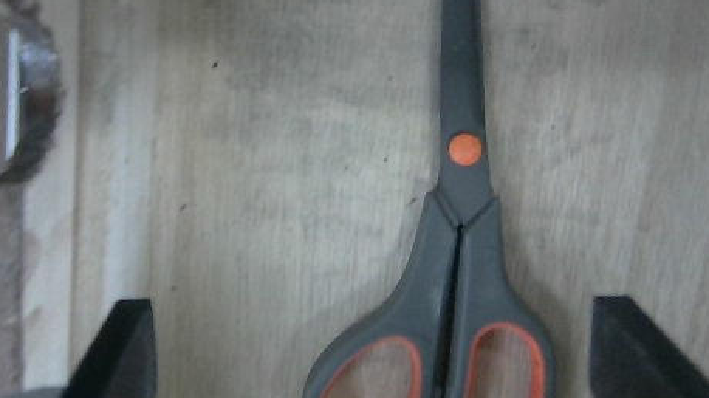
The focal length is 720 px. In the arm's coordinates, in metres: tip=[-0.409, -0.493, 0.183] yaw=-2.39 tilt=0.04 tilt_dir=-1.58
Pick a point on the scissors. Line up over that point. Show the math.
Scissors: pixel (454, 298)
Going straight down, the gripper lands at: (346, 272)
Offset right in the image ≈ 0.032 m
Offset up in the image ≈ -0.005 m
Image right, in the arm's axes = (cos(yaw), sin(yaw)) = (cos(-2.39), sin(-2.39)) = (-0.731, -0.683)
Image up, in the arm's axes = (-sin(yaw), cos(yaw)) = (0.683, -0.731)
Move = offset right * image right + offset up * image up = 0.032 * (-0.731, -0.683) + (-0.005) * (0.683, -0.731) = (-0.027, -0.018) m
Goal = tip + move = (-0.409, -0.493) + (-0.027, -0.018) = (-0.436, -0.511) m
Length of the move = sqrt((-0.027)^2 + (-0.018)^2) = 0.032 m
Already lined up (within 0.02 m)? 0.032 >= 0.02, so no
